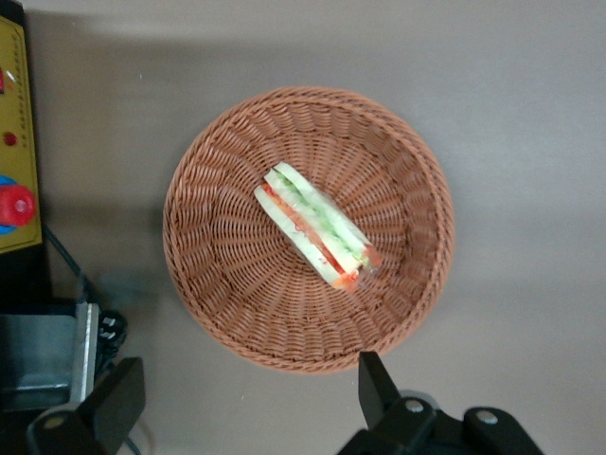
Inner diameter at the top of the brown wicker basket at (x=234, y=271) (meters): 0.276
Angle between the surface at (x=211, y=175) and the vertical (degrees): 29
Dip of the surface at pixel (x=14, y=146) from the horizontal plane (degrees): 88
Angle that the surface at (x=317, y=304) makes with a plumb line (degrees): 87
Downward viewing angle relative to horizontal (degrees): 81
